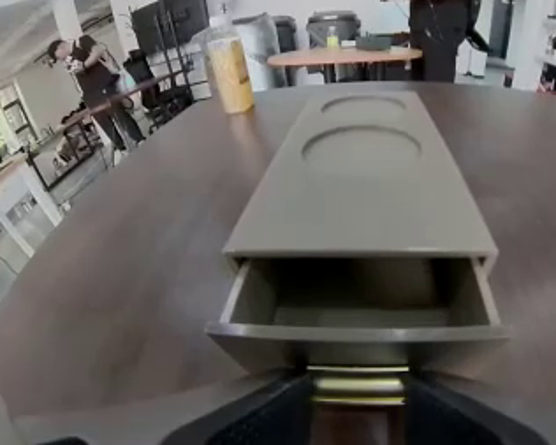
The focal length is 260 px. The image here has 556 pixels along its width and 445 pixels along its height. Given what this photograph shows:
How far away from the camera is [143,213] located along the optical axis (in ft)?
0.906

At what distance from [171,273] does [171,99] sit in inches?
165.53

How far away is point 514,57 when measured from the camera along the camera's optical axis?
1.927 m

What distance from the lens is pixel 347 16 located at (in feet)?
7.759

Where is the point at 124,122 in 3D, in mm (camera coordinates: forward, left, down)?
(2796, 1696, -1074)

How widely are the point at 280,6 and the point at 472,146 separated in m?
3.528

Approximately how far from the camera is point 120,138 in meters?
2.886

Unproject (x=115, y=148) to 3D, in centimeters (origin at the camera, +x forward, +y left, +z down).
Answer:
(290.0, 183.6, -82.1)

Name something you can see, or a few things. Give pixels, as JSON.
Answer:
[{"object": "drawer", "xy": [356, 305]}, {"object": "gold handle", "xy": [359, 386]}]

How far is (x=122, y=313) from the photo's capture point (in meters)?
0.187

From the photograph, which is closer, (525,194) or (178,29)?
(525,194)

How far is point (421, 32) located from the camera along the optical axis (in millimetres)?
1373

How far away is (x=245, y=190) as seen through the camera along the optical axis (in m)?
0.271

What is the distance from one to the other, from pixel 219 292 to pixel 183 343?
4.0cm

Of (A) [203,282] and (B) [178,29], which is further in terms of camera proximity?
(B) [178,29]

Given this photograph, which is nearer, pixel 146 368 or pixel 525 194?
pixel 146 368

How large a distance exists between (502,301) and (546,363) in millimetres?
48

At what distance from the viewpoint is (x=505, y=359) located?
9.8cm
